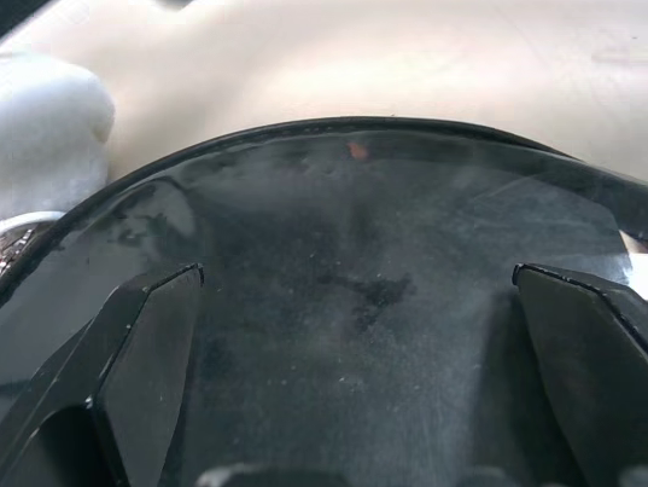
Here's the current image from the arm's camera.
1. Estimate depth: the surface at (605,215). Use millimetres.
About 115 millimetres.
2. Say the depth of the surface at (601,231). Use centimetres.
About 11.2 centimetres.
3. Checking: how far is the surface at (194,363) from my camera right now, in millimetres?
About 105 millimetres.
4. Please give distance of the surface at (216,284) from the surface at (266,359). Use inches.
About 1.0 inches.
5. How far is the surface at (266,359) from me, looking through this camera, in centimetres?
About 10.3 centimetres.
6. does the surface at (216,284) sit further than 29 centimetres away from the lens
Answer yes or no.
No.
